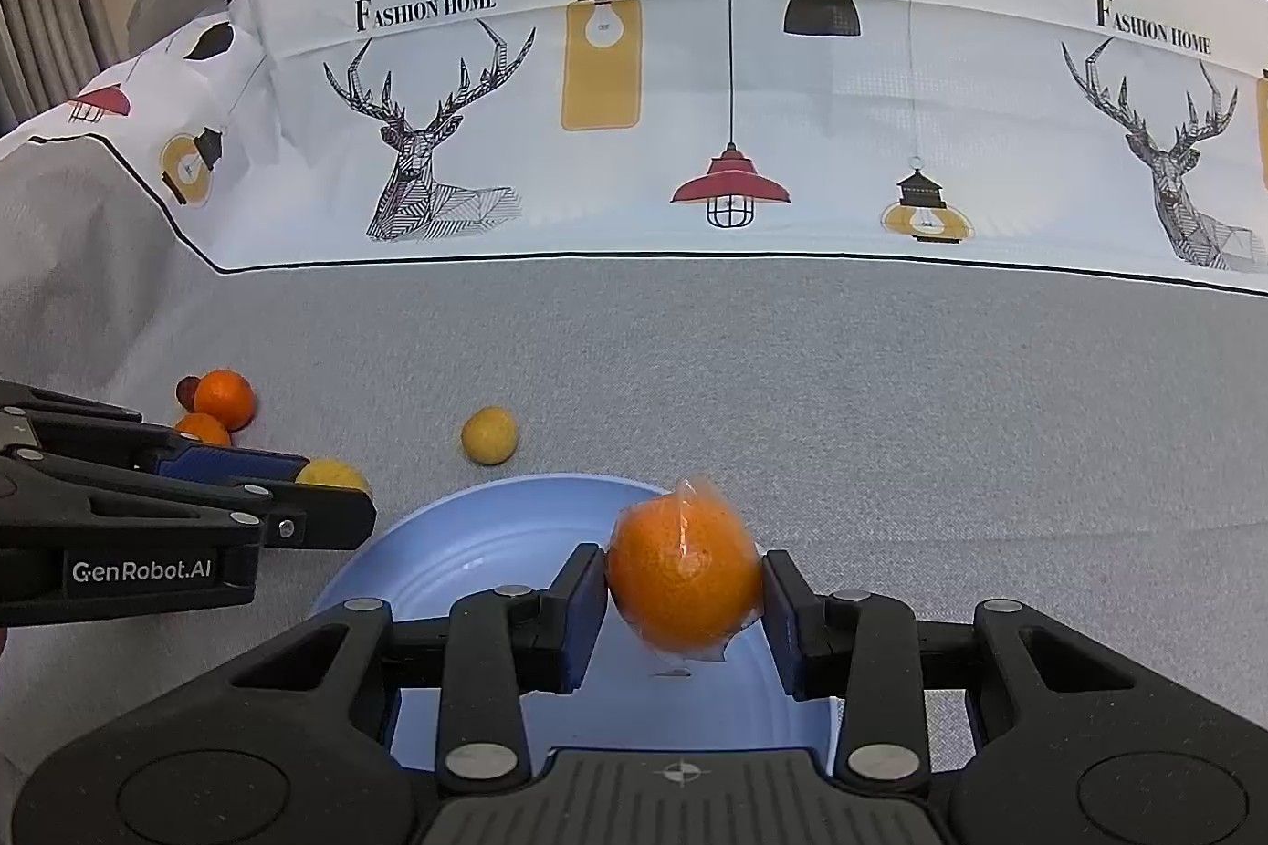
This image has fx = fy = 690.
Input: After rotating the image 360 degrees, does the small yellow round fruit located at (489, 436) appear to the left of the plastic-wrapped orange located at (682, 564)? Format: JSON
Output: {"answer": "yes"}
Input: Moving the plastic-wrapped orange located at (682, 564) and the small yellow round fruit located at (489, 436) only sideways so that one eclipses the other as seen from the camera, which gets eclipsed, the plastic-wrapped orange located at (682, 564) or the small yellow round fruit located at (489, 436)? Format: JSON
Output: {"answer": "the small yellow round fruit"}
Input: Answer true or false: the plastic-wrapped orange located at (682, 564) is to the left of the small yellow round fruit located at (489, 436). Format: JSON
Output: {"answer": "false"}
